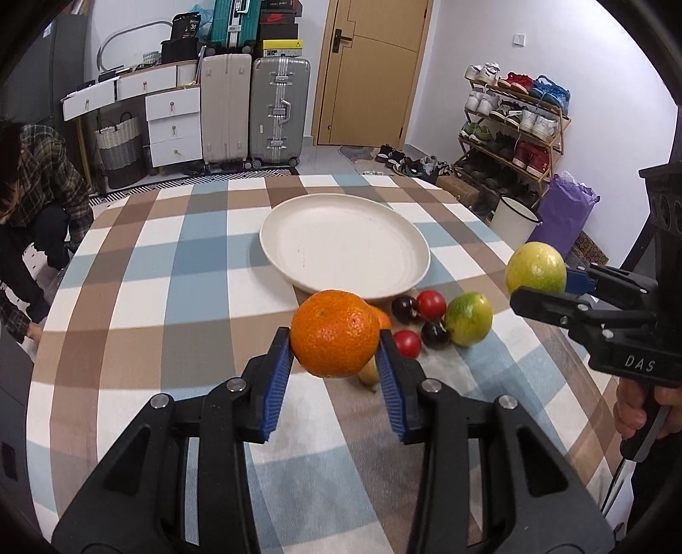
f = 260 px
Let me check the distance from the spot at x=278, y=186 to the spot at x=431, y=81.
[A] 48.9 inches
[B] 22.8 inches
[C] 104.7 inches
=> C
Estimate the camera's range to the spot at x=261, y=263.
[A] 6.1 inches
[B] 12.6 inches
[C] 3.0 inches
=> B
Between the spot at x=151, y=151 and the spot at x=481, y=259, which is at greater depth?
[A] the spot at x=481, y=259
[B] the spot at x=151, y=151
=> B
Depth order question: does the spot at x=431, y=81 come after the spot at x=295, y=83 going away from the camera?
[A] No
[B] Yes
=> B
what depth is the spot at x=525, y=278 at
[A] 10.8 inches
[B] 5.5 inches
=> B
